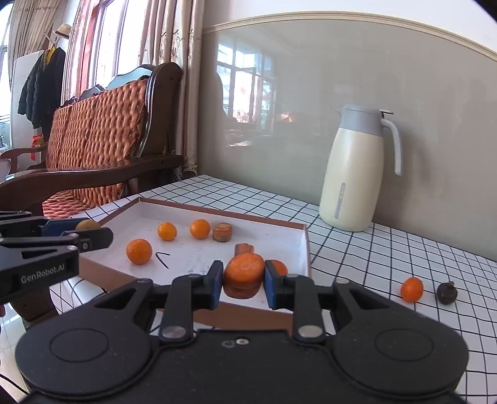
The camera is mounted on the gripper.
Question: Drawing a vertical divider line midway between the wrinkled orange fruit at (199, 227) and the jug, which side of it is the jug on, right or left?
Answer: right

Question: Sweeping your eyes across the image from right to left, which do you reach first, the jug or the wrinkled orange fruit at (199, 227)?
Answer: the jug

